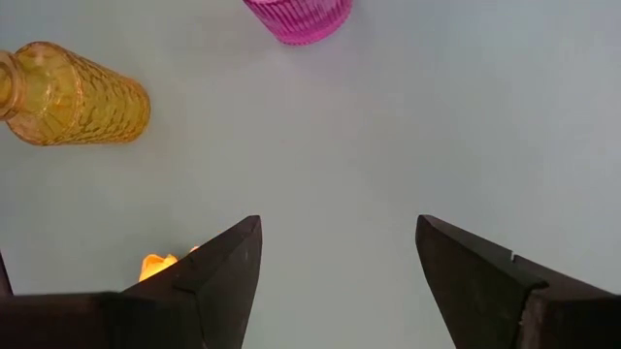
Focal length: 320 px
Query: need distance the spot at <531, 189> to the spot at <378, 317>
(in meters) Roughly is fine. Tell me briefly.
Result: Straight-line distance, the spot at <531, 189> to the spot at <378, 317>: 0.15 meters.
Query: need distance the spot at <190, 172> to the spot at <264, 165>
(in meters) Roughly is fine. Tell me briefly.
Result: Straight-line distance, the spot at <190, 172> to the spot at <264, 165>: 0.07 meters.
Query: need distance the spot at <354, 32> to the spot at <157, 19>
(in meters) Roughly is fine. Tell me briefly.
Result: Straight-line distance, the spot at <354, 32> to the spot at <157, 19>: 0.18 meters.
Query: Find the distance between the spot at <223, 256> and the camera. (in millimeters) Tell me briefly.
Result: The distance from the camera to the spot at <223, 256> is 73 millimeters.
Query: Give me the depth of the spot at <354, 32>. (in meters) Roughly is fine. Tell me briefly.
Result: The distance between the lens and the spot at <354, 32> is 0.24 meters.
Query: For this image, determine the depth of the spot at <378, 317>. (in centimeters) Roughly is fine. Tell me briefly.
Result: The spot at <378, 317> lies at roughly 25 centimeters from the camera.
